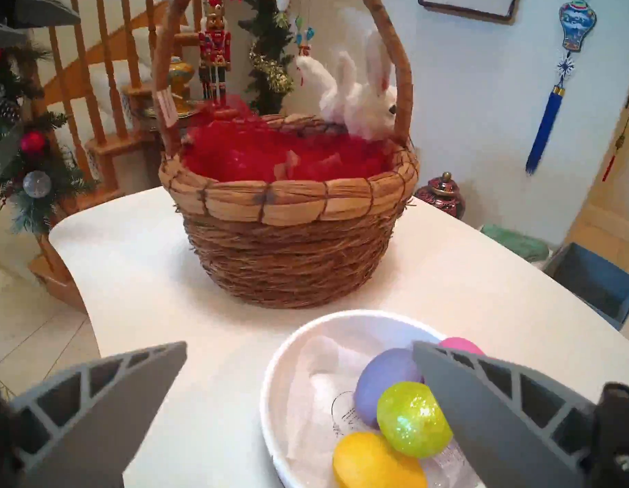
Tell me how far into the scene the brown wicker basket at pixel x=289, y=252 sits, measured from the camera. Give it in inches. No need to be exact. 10 in
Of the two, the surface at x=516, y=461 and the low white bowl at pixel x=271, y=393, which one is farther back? the low white bowl at pixel x=271, y=393
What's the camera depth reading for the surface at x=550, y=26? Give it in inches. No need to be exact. 40 in
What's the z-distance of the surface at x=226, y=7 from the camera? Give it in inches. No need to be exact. 44 in
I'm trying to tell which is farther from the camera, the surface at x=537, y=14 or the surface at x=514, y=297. the surface at x=537, y=14
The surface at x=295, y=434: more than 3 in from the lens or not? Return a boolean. true
